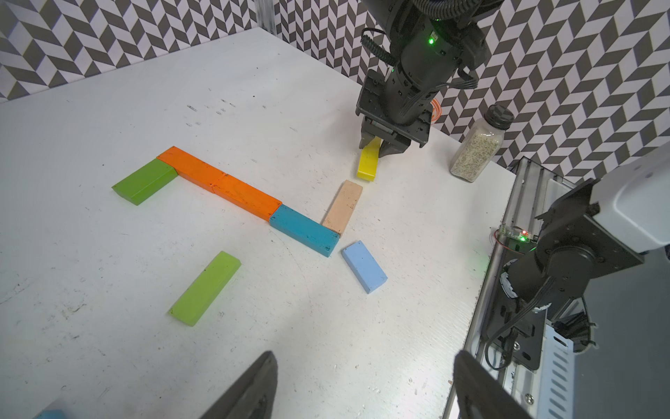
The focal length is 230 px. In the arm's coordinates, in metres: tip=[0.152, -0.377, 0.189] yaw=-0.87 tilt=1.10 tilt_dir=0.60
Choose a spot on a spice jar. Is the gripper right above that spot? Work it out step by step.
Spice jar: pixel (477, 148)
Where the gripper would land: (324, 385)
Error right in the image ≈ 0.219 m
Error up in the image ≈ 0.297 m
Image right, in the arm's axes = (cos(yaw), sin(yaw)) = (cos(-0.87), sin(-0.87)) = (0.645, -0.764)
Image up, in the arm's axes = (-sin(yaw), cos(yaw)) = (0.764, 0.645)
Move = error right × image right + error up × image up = 0.219 × (0.645, -0.764) + 0.297 × (0.764, 0.645) = (0.368, 0.024) m
Goal = tip + move = (0.152, -0.377) + (0.368, 0.024) = (0.520, -0.353) m
Distance to move = √(0.368² + 0.024²) = 0.369 m
Lined up (within 0.02 m)? 0.369 ≥ 0.02, so no
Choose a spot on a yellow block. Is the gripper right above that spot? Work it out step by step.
Yellow block: pixel (369, 163)
Where the gripper would land: (324, 385)
Error right in the image ≈ 0.052 m
Error up in the image ≈ 0.287 m
Image right, in the arm's axes = (cos(yaw), sin(yaw)) = (cos(-0.87), sin(-0.87)) = (0.645, -0.764)
Image up, in the arm's axes = (-sin(yaw), cos(yaw)) = (0.764, 0.645)
Move = error right × image right + error up × image up = 0.052 × (0.645, -0.764) + 0.287 × (0.764, 0.645) = (0.253, 0.145) m
Goal = tip + move = (0.152, -0.377) + (0.253, 0.145) = (0.405, -0.232) m
Distance to move = √(0.253² + 0.145²) = 0.292 m
Lined up (within 0.02 m)? 0.292 ≥ 0.02, so no
